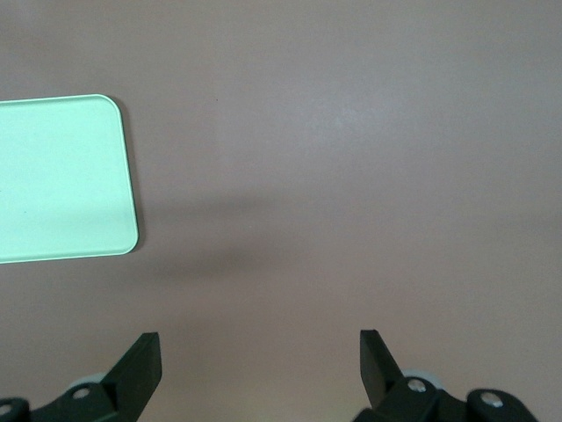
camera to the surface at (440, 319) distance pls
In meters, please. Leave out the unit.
0.613
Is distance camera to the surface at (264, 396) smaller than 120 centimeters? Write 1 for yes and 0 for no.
1
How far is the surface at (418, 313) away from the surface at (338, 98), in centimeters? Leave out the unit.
40.2
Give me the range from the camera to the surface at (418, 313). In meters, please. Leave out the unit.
0.611
